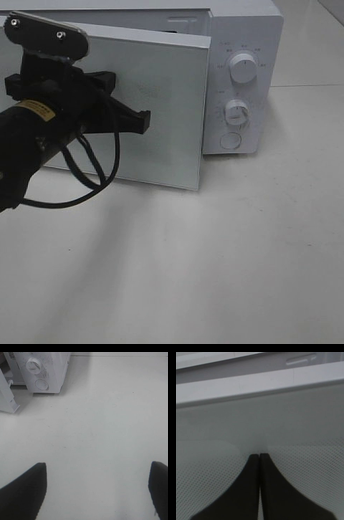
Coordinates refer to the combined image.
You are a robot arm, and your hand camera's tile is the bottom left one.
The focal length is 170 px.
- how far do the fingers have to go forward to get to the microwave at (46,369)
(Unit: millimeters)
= 387
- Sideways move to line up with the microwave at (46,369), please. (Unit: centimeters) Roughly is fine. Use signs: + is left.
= 13
